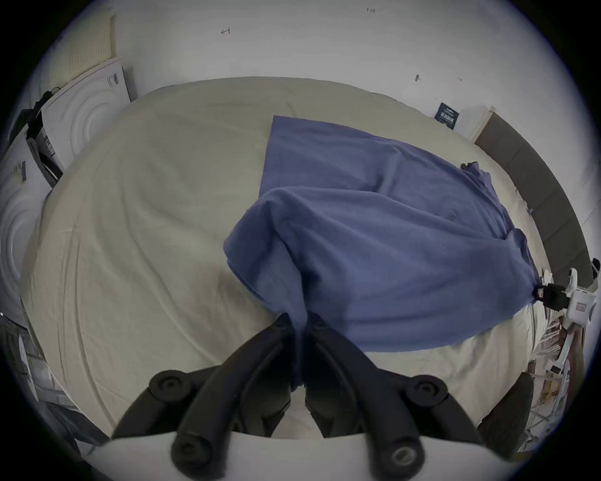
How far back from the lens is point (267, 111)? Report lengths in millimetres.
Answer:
280mm.
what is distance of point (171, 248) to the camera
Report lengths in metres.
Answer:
0.136m.
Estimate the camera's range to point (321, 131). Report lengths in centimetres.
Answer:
24.5cm.
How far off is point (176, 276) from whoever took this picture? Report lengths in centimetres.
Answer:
12.5cm.
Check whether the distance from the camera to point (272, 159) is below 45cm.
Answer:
Yes.
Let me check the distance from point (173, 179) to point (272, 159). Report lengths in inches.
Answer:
5.0in.
